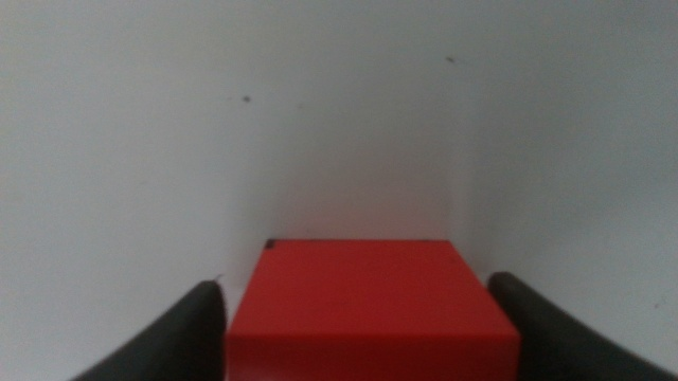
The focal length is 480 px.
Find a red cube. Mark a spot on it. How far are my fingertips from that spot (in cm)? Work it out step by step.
Where the fingertips would meet: pixel (359, 308), depth: about 11.9 cm
Red cube: pixel (363, 310), depth: about 9.9 cm
Forward = object depth - fingertip depth = 9.9 - 11.9 = -2.0 cm
Right of the fingertips: about 0.0 cm
Down from the fingertips: about -0.4 cm
Distance = sqrt(forward^2 + right^2 + down^2) = sqrt((-2.0)^2 + 0.0^2 + (-0.4)^2) = 2.0 cm
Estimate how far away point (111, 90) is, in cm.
13.0
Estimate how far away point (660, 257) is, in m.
0.14
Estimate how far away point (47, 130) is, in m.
0.13
